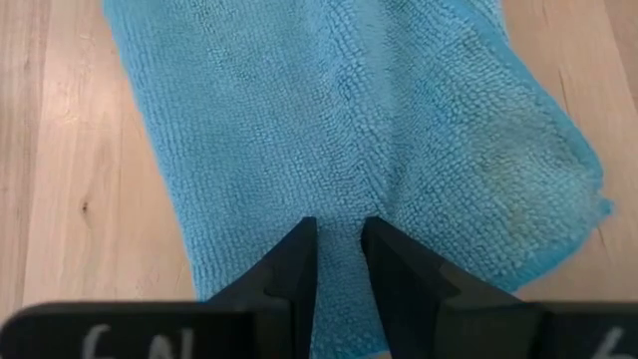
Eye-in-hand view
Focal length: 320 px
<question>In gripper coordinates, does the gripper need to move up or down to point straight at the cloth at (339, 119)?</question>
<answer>up</answer>
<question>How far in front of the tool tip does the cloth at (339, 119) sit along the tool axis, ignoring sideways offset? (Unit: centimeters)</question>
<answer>1.0 centimeters</answer>
